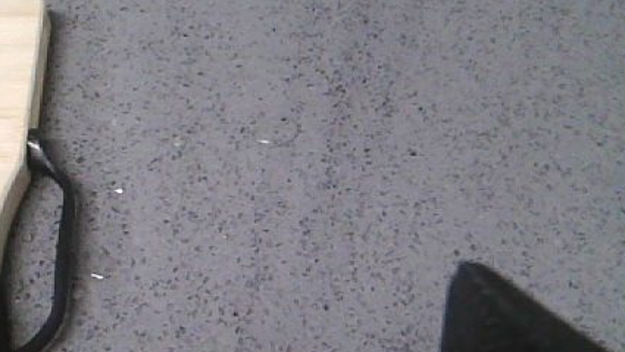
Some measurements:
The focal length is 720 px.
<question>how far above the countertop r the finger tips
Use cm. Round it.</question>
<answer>The fingertips are 15 centimetres off the countertop.</answer>
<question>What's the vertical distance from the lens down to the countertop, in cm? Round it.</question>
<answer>The lens's height over the countertop is 27 centimetres.</answer>
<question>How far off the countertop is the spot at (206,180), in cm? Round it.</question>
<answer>The spot at (206,180) is 0 centimetres above the countertop.</answer>
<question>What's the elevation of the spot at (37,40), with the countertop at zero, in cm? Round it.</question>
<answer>Relative to the countertop, the height of the spot at (37,40) is 2 centimetres.</answer>
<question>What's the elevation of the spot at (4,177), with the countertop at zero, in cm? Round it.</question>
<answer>Relative to the countertop, the height of the spot at (4,177) is 2 centimetres.</answer>
